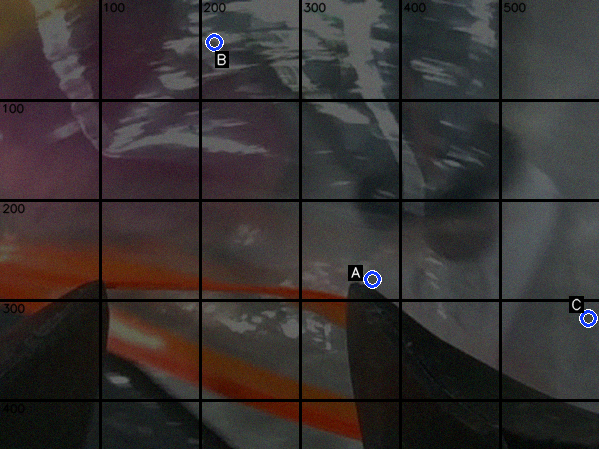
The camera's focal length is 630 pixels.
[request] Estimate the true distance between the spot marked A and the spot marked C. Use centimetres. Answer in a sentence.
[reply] It comes to 6.0 cm.
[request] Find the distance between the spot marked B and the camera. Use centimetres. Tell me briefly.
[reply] Close to 18.9 cm.
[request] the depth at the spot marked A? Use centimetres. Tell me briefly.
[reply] 18.8 cm.
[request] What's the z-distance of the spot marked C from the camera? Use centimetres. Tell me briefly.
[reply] Roughly 18.0 cm.
